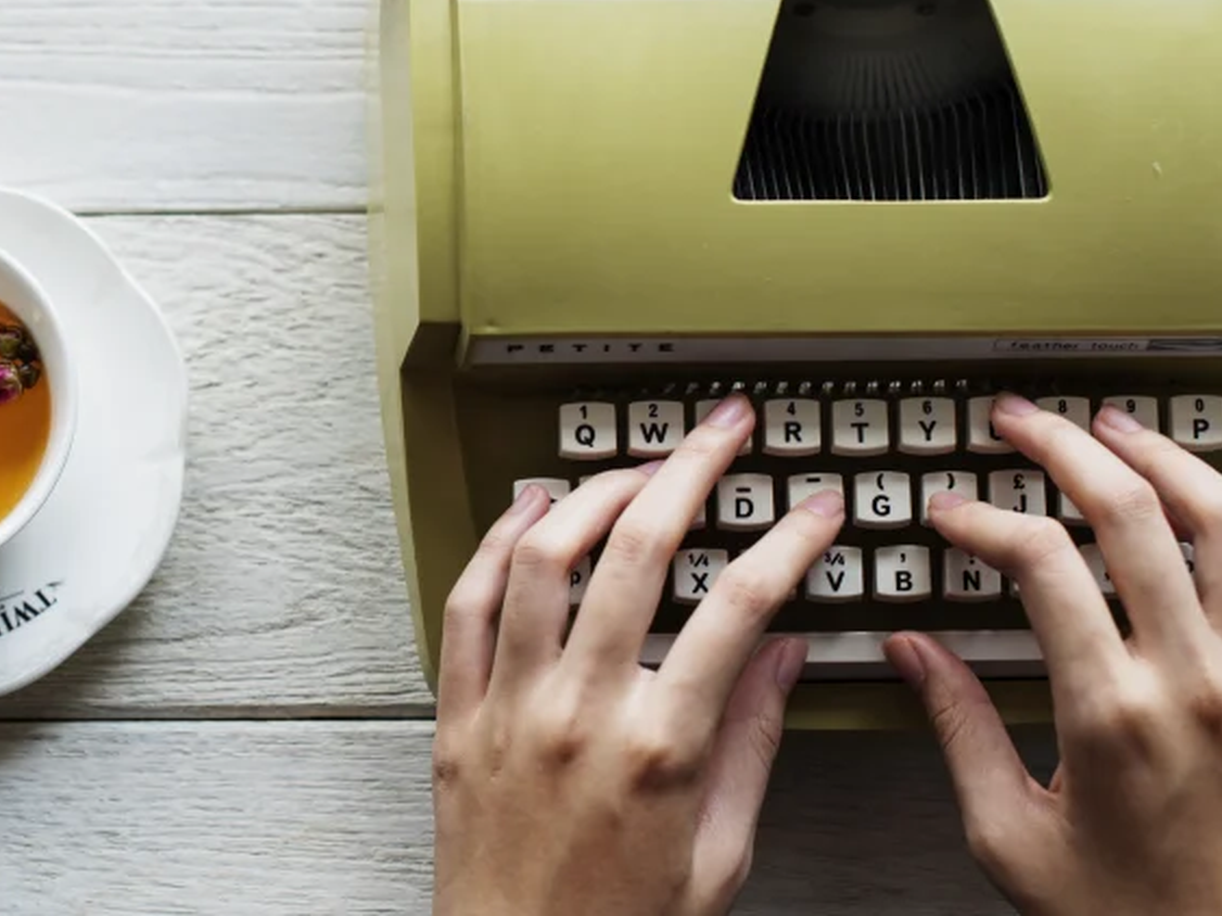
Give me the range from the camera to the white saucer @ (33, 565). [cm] 71.6cm
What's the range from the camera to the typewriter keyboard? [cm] 64.8cm
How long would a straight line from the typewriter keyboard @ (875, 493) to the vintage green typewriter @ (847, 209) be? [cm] 7.8cm
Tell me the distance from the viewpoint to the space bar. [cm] 66.0cm
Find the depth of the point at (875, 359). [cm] 64.6cm
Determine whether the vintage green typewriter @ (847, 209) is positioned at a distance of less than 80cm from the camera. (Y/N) Y
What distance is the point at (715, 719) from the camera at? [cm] 63.5cm
